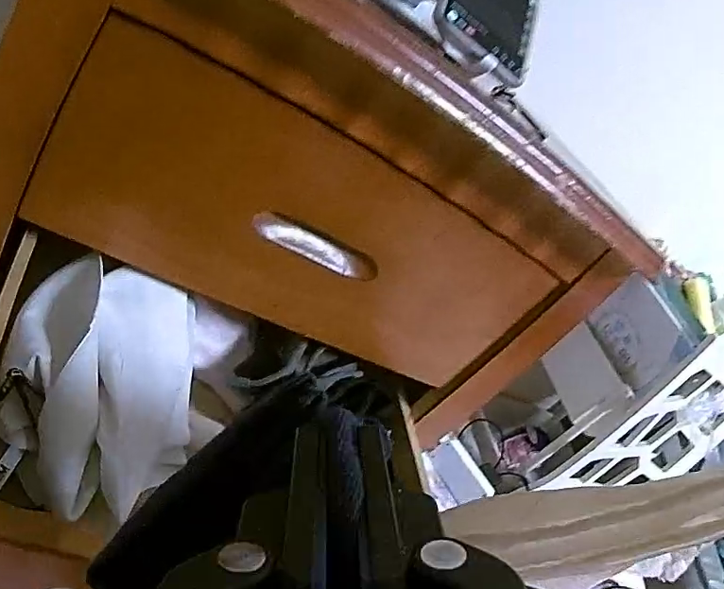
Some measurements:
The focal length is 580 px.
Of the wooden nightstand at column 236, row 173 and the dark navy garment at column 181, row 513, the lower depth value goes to the dark navy garment.
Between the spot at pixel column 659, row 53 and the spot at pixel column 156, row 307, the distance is seven hundred sixty-one millimetres.
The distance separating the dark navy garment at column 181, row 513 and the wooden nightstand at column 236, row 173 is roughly two hundred forty-nine millimetres.
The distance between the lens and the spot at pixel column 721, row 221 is nine hundred sixty-eight millimetres.
